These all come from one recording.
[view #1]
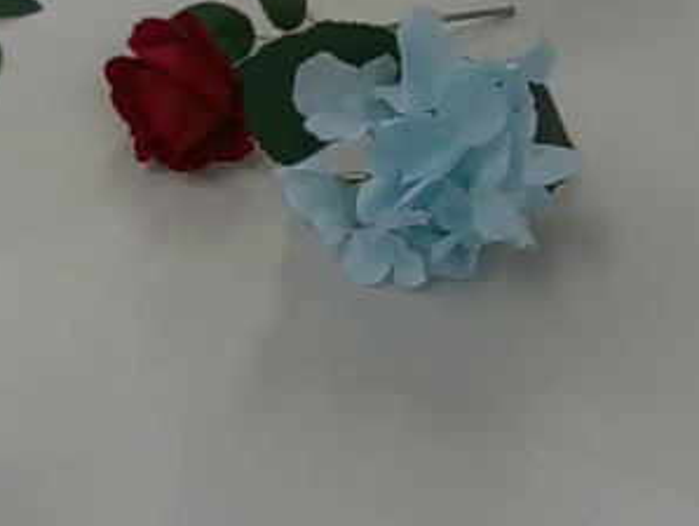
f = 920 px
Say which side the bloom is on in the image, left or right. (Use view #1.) left
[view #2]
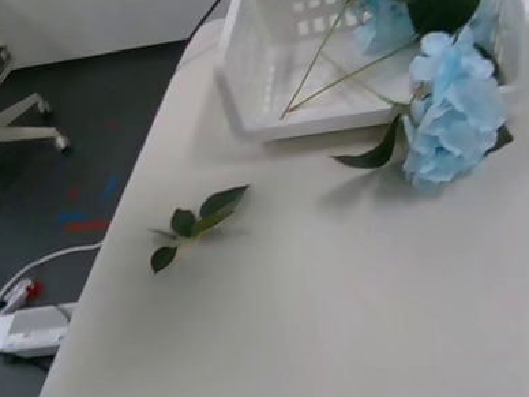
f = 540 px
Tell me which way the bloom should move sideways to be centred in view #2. left
